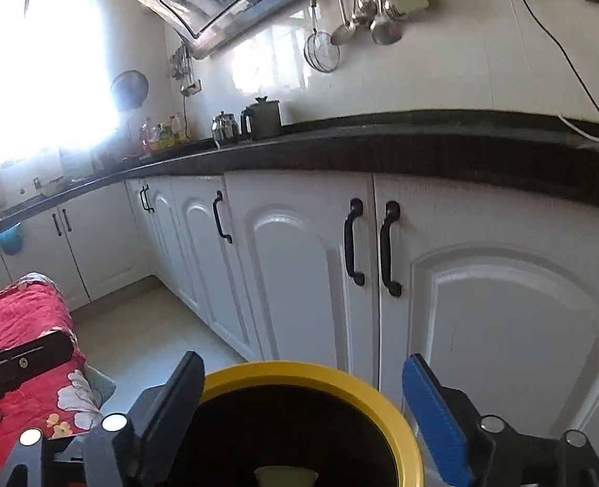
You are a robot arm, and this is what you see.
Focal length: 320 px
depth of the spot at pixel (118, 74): 72.4 inches
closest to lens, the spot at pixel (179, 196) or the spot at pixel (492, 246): The spot at pixel (492, 246)
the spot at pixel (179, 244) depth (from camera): 44.4 inches
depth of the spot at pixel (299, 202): 20.1 inches
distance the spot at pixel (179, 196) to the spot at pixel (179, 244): 9.6 inches
